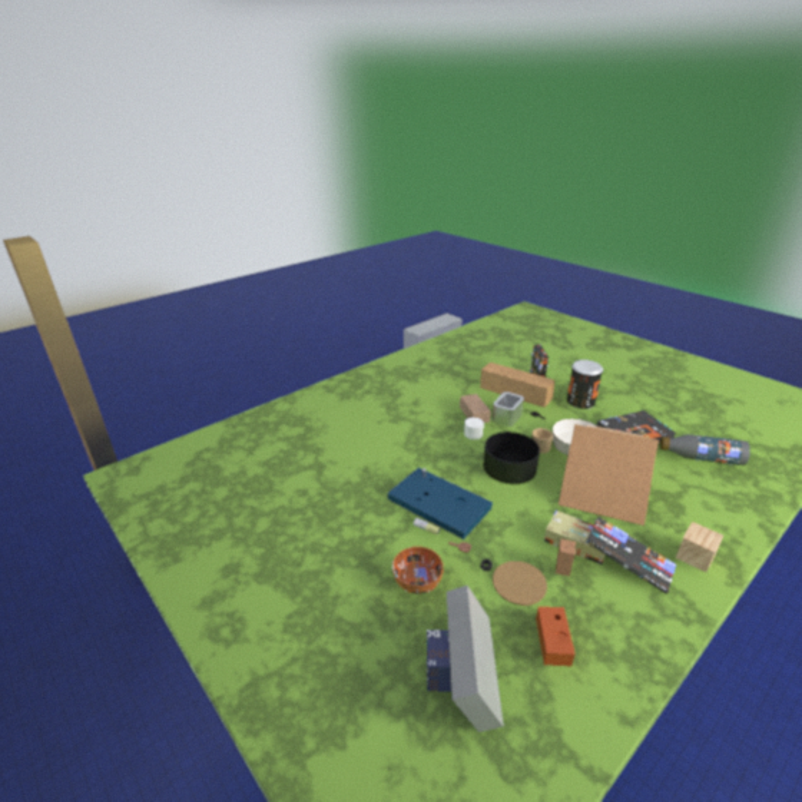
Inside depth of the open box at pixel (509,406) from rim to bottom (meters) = 0.043
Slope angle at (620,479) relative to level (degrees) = 45
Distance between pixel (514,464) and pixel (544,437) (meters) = 0.182
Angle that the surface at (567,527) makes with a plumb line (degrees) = 89
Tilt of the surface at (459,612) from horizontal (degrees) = 27
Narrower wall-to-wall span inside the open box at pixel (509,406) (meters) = 0.042
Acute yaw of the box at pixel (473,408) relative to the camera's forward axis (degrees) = 16
